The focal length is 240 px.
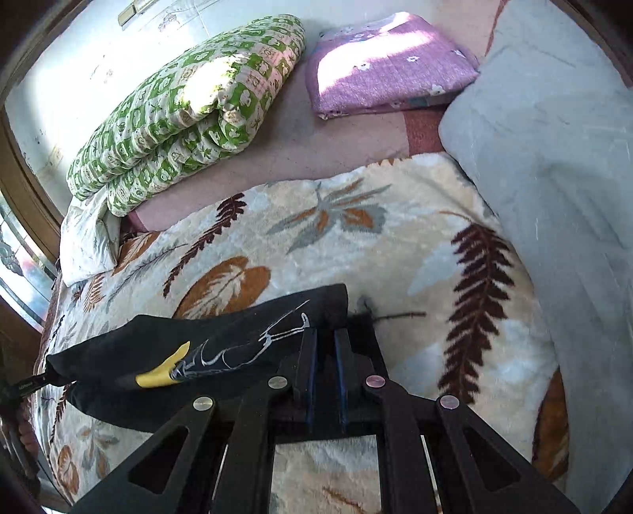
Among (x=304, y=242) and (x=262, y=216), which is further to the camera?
(x=262, y=216)

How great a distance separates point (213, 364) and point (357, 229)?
210 mm

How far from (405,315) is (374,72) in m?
0.323

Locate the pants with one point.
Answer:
(198,356)

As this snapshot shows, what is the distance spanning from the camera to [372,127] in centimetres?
32.6

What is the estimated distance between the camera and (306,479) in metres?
0.130

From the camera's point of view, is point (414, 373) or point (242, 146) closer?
point (414, 373)

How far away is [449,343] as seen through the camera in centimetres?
16.8

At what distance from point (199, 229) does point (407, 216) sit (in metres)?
0.363

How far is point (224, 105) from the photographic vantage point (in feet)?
0.718

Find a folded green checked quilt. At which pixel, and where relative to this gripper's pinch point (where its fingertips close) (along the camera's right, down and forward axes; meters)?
(190,107), offset (-0.165, -0.240, 0.088)

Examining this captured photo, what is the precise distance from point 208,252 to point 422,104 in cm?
39.9

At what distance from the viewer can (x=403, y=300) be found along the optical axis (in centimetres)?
20.3

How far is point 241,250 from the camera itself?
32.5cm

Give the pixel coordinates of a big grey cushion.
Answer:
(554,150)

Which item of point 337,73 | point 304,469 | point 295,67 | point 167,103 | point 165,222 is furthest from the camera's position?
point 165,222

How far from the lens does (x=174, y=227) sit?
0.467 metres

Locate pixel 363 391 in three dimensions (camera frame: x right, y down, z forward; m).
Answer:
(0.013, 0.040, 0.073)

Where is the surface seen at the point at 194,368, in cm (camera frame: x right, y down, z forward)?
(-8.5, 6.4, 13.6)

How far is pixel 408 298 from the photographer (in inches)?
7.99

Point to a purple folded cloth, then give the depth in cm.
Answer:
[388,67], 24.5 cm
